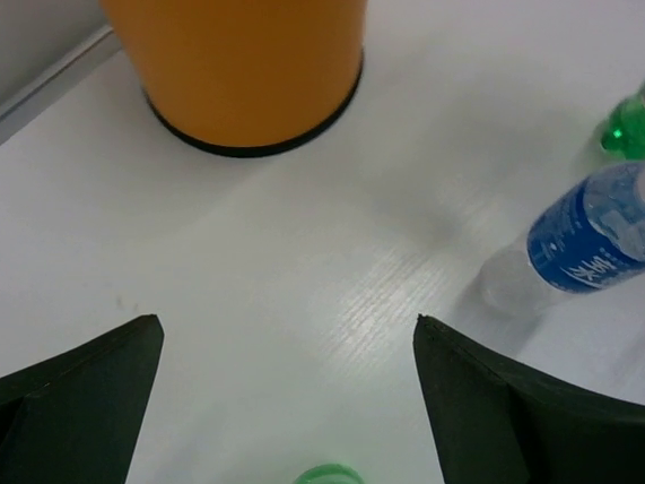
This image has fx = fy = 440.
In the camera image, which side of the blue label is the gripper on: left or right?
=> left
Looking at this image, if the gripper moves 13 cm forward, will the fingertips travel beyond the blue label?
=> Yes.
